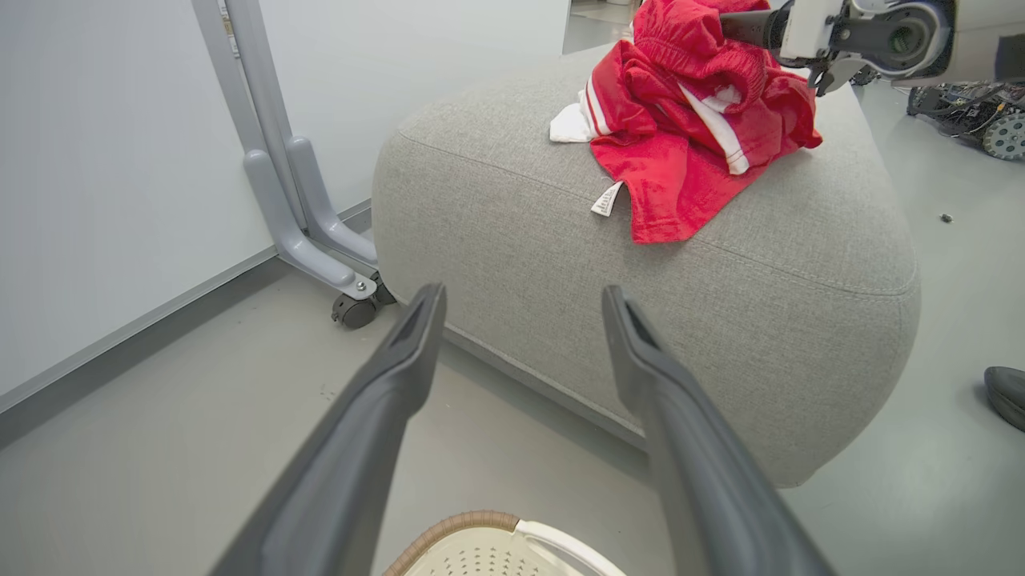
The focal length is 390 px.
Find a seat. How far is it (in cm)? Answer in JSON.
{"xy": [720, 320], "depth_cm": 30.3}
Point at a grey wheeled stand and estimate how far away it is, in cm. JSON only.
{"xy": [296, 216], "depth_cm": 65.8}
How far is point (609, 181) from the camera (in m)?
0.343
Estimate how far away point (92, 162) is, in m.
0.410
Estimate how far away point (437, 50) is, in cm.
79.4
